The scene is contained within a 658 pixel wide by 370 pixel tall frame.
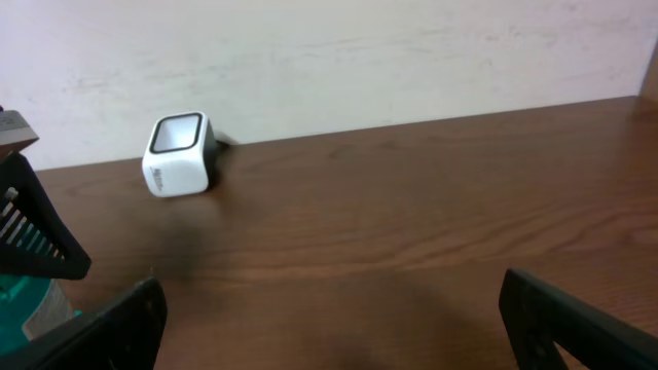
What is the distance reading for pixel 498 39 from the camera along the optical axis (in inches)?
21.26

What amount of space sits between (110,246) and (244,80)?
0.322 meters

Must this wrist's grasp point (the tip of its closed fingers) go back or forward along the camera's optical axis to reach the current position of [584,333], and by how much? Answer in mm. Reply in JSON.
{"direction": "back", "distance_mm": 31}

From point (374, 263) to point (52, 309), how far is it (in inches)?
9.98

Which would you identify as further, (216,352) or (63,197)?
(63,197)

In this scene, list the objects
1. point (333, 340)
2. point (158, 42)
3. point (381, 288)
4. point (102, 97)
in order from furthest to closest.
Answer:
point (102, 97), point (158, 42), point (381, 288), point (333, 340)

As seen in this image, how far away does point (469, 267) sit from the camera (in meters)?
0.311

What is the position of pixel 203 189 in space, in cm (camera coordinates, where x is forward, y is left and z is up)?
(48.8, 18.0, -0.9)

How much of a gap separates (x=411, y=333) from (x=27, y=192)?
0.270 metres

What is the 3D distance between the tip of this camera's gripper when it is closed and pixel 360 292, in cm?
22.0

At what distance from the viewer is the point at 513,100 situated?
595 millimetres

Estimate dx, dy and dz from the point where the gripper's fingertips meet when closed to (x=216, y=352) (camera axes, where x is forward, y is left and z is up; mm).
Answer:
(175, 89, -102)

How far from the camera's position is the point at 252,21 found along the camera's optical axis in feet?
1.694

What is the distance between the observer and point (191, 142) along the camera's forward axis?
487 mm

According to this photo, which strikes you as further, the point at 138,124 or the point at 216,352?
the point at 138,124

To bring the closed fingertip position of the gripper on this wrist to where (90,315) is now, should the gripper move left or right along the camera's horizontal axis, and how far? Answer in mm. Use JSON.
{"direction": "left", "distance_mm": 51}

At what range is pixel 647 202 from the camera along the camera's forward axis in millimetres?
352

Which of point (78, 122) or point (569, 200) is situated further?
point (78, 122)

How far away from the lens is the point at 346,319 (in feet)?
0.922

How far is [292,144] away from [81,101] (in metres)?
0.372

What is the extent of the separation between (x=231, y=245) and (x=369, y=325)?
0.615ft

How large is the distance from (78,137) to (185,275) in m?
0.440

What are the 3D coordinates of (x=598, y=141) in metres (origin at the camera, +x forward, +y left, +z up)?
(0.474, -0.391, 0.060)

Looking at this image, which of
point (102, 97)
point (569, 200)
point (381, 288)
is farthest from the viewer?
point (102, 97)

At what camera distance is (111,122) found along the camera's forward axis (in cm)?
59.5

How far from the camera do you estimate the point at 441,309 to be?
10.87 inches

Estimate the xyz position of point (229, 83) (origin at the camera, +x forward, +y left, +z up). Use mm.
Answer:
(566, 163, 169)
